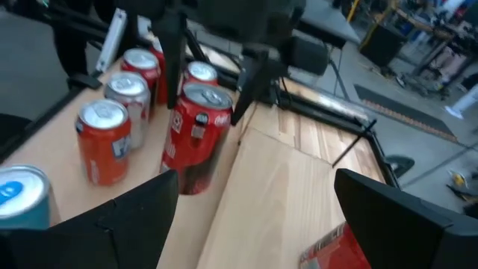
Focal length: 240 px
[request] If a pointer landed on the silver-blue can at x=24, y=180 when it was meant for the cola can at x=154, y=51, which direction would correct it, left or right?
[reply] Right
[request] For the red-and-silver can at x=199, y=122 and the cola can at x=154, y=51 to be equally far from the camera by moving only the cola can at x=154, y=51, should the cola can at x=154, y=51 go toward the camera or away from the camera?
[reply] Toward the camera
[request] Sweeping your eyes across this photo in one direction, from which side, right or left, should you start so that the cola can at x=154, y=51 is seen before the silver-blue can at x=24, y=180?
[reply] Right
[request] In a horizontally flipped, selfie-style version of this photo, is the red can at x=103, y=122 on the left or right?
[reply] Right
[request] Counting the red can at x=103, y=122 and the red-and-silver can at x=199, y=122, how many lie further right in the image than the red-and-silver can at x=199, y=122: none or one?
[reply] None
